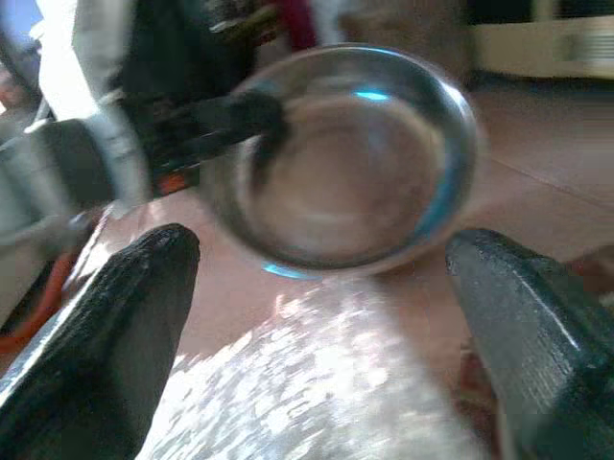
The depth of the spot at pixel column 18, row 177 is 162 mm.
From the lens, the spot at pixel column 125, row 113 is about 173 mm away.
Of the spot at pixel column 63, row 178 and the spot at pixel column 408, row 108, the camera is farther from the spot at pixel column 408, row 108.
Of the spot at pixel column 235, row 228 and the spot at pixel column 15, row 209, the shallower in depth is the spot at pixel column 15, row 209.
